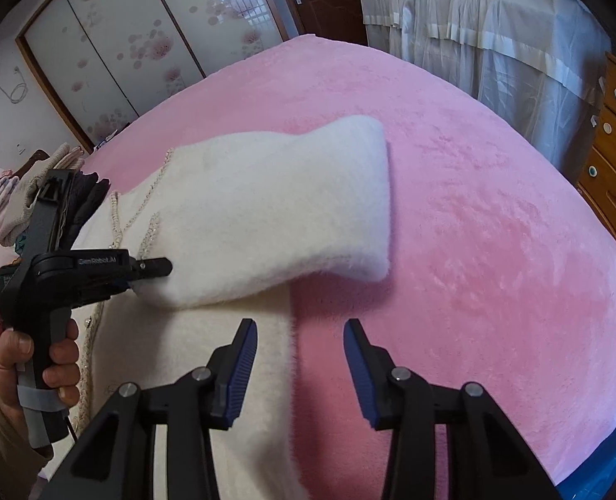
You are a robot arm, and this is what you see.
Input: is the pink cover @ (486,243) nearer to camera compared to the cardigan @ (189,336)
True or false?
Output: true
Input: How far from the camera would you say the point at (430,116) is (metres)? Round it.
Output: about 0.27 m
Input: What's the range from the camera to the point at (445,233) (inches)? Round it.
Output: about 7 in
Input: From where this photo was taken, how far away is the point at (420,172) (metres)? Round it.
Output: about 0.22 m
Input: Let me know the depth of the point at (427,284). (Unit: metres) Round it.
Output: about 0.16 m
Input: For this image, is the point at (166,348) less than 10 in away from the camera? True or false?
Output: true
